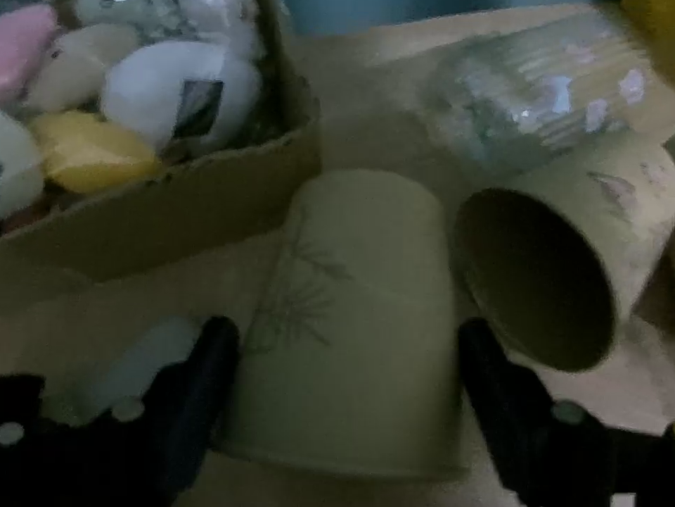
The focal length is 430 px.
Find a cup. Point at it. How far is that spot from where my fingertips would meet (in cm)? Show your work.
Where the fingertips would meet: pixel (344, 333), depth ≈ 13.1 cm
Cup: pixel (348, 385), depth ≈ 8.9 cm
Ahead = object depth − fingertip depth = 8.9 − 13.1 = -4.2 cm
Right of the fingertips ≈ 0.1 cm
Down from the fingertips ≈ 0.1 cm
Distance = √(ahead² + right² + down²) = √((-4.2)² + 0.1² + 0.1²) = 4.2 cm
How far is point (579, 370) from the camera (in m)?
0.128
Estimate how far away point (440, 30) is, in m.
0.250
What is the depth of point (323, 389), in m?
0.089
